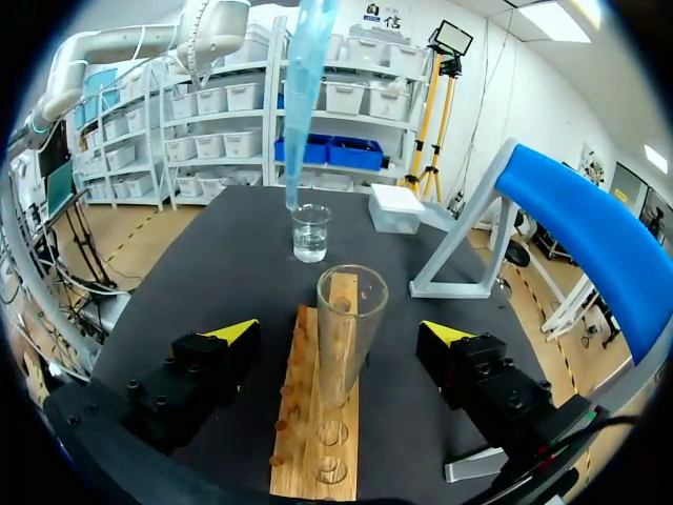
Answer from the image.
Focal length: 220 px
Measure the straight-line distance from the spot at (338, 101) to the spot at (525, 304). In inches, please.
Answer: Looks like 86.8 in.
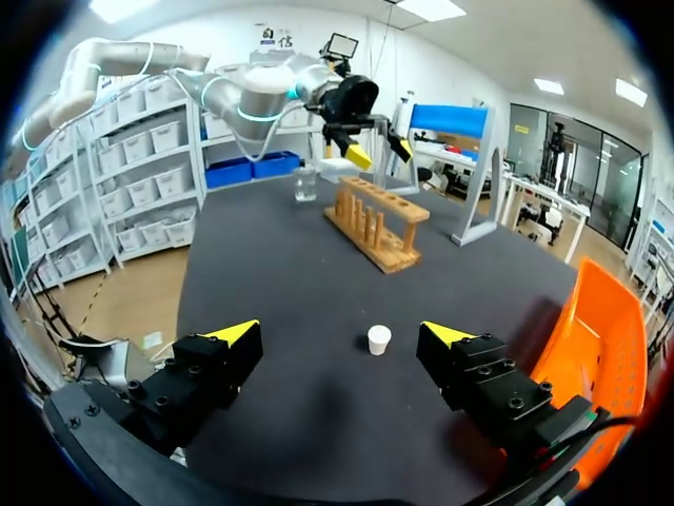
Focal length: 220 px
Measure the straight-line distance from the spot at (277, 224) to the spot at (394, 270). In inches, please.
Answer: Looks like 10.6 in.
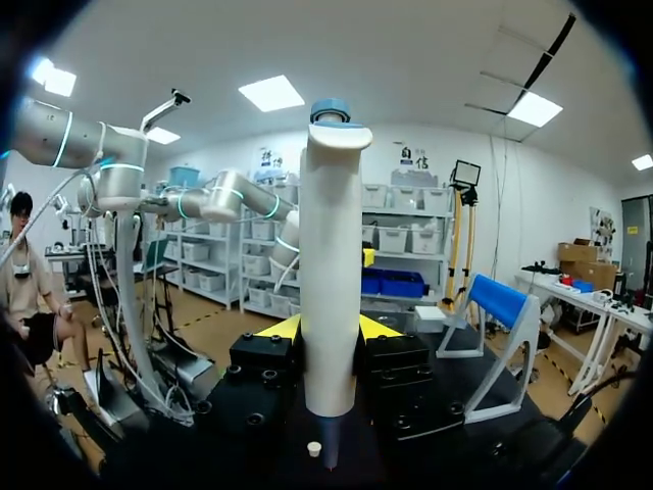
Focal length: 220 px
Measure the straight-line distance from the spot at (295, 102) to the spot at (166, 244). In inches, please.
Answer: Looks like 80.3 in.
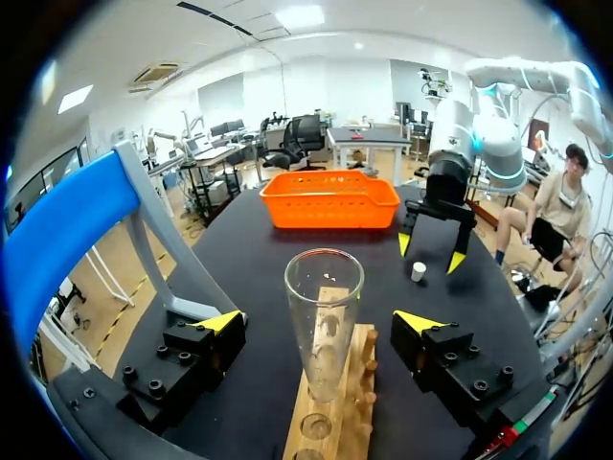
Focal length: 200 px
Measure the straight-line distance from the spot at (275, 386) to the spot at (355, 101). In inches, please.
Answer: Looks like 209.8 in.
